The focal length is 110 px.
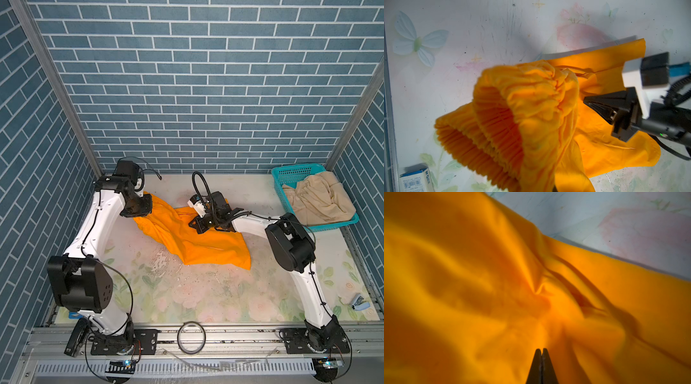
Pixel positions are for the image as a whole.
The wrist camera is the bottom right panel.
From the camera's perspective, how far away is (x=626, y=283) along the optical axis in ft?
0.35

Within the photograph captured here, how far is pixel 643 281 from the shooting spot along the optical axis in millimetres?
102

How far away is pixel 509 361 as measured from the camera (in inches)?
3.92

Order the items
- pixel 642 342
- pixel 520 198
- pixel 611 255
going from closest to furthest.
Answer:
1. pixel 642 342
2. pixel 611 255
3. pixel 520 198

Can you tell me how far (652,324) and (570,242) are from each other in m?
0.12

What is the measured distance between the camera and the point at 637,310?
9.9 centimetres

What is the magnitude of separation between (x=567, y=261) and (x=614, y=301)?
6.5 cm

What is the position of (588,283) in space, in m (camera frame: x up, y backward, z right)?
(0.008, -0.117, 0.053)

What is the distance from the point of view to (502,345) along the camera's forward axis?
0.10 meters

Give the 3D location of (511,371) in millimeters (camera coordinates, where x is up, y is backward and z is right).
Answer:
(-68, -99, -26)

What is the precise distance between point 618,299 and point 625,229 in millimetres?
80

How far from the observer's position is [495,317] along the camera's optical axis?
96 millimetres

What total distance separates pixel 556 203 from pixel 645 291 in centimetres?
17.8

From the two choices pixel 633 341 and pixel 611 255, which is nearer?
pixel 633 341

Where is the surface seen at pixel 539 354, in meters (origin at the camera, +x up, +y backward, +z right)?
(-0.046, -0.084, -0.001)

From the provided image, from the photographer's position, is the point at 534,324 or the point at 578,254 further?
the point at 578,254

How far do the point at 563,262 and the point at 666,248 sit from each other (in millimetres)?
97

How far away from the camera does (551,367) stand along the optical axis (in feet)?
0.23

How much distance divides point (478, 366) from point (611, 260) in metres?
0.17

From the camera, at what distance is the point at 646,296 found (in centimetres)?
9.9

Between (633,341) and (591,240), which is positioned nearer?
(633,341)

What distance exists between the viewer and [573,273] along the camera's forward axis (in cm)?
12.2

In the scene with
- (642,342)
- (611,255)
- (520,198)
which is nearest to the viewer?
(642,342)
